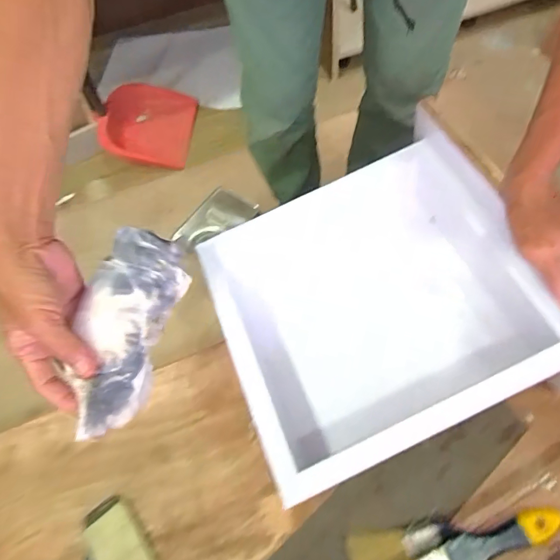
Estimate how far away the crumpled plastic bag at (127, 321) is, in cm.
39.1
